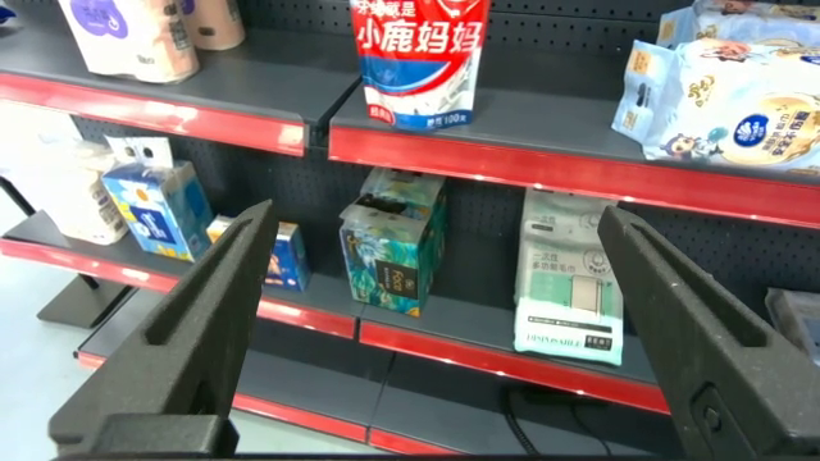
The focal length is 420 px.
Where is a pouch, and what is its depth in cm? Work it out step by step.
Location: (420, 64)
Endpoints: (360, 65), (479, 65)
Size in the image = 479 − 360 = 119 px
Physical size ≈ 13.1 cm
Depth = focal length × physical size / size in the image = 420 × 13.1 / 119 = 46.2 cm
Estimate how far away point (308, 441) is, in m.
1.040
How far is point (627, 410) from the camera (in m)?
1.006
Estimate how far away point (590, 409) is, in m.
1.003
